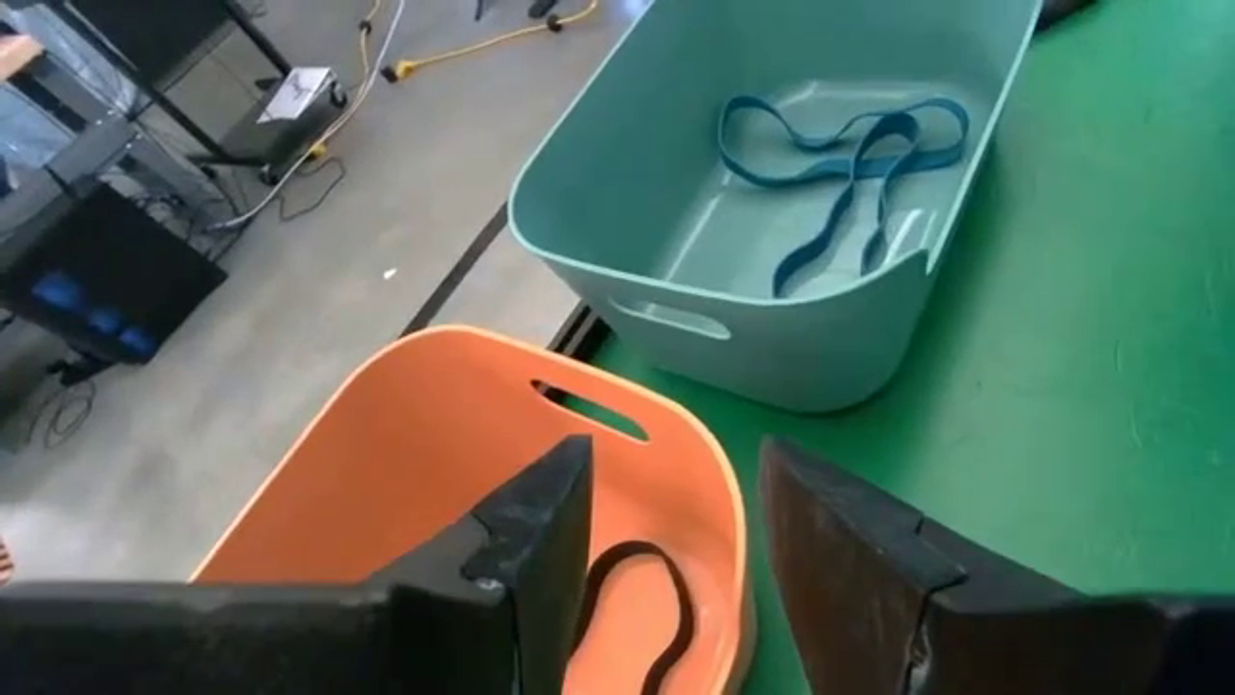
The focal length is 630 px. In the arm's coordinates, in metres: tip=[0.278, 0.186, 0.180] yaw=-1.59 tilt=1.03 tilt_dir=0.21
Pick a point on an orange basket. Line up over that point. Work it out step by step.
Orange basket: at (446, 485)
Spot straight below the gripper: (822, 661)
Offset right in the picture ≈ -0.161 m
Offset up in the picture ≈ 0.084 m
Picture right, in the arm's axes = (cos(yaw), sin(yaw)) = (cos(-1.59), sin(-1.59)) = (-0.019, -1.000)
Picture up, in the arm's axes = (-sin(yaw), cos(yaw)) = (1.000, -0.019)
Move = offset right × picture right + offset up × picture up = -0.161 × (-0.019, -1.000) + 0.084 × (1.000, -0.019) = (0.087, 0.159) m
Target = tip + move = (0.278, 0.186) + (0.087, 0.159) = (0.365, 0.345) m
Distance to move = √(0.087² + 0.159²) = 0.181 m
Lined up already (within 0.02 m)? 0.181 ≥ 0.02, so no
